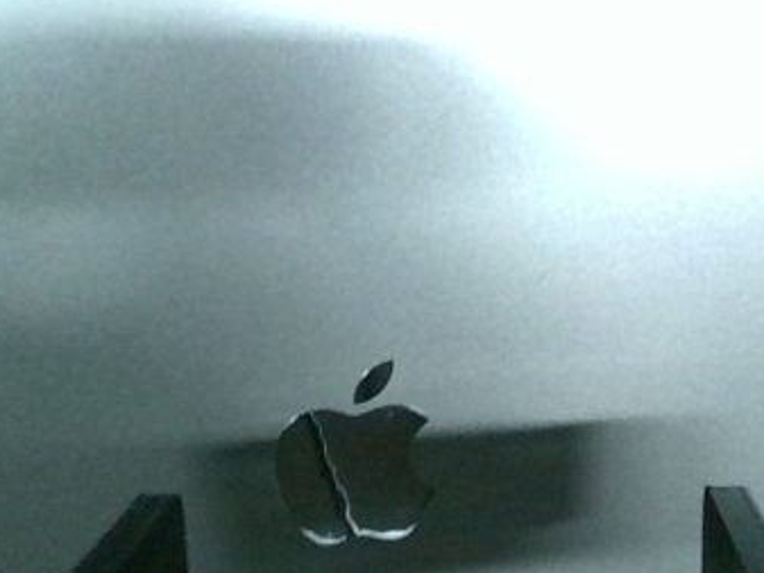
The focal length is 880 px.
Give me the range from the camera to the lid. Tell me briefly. Approximately 166 mm.
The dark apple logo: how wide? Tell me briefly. 27 mm
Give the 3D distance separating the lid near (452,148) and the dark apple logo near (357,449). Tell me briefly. ~63 mm
